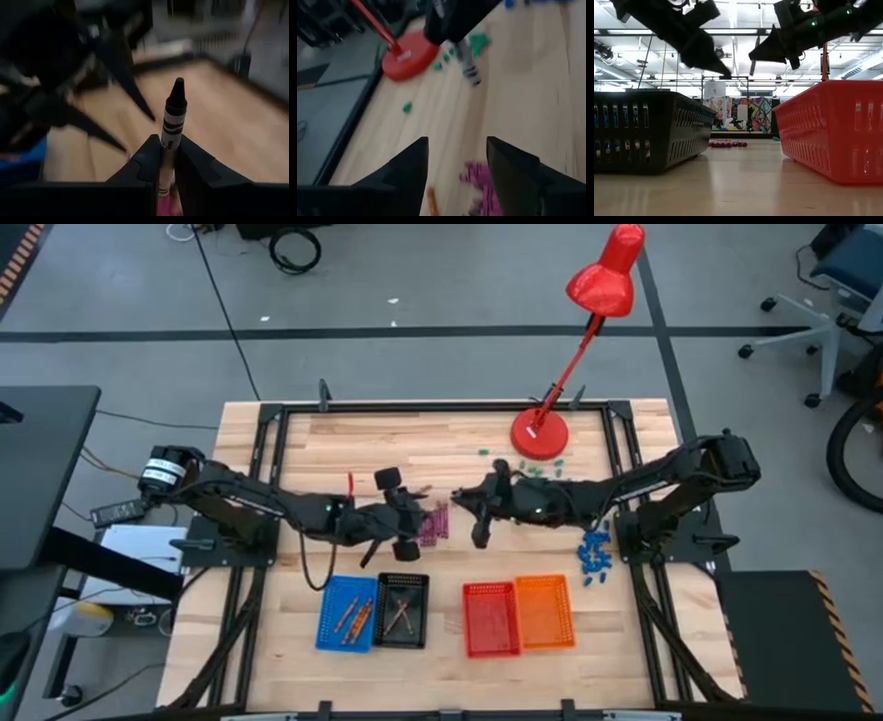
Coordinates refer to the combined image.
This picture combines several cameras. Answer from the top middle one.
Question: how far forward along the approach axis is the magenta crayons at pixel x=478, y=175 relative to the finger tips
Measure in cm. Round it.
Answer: 11 cm

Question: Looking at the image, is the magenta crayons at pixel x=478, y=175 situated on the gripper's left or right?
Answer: Right

